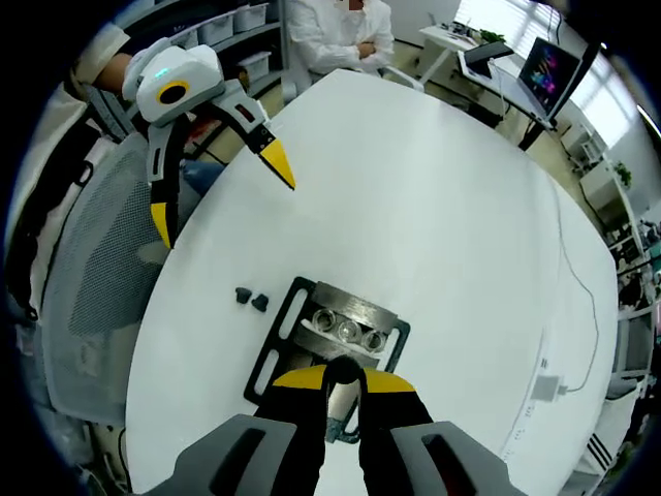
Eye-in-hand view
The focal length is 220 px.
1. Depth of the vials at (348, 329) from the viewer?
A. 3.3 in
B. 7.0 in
B
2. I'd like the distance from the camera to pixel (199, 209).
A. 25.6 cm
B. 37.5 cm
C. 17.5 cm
A
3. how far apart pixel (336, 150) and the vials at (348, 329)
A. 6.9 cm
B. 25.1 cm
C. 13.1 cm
B
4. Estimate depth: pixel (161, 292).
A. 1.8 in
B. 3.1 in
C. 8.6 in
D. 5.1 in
C
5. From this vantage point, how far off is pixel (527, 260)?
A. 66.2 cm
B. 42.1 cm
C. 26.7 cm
C
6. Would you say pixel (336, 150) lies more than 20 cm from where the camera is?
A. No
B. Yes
B
